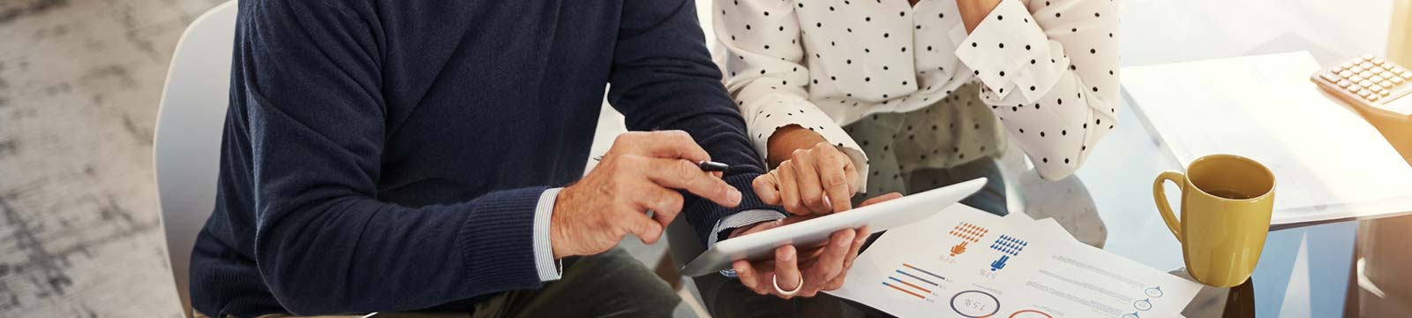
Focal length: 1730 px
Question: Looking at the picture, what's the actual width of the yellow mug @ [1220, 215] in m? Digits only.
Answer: 0.08

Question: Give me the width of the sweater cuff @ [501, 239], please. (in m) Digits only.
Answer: 0.07

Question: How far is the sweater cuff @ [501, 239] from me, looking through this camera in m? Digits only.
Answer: 1.34

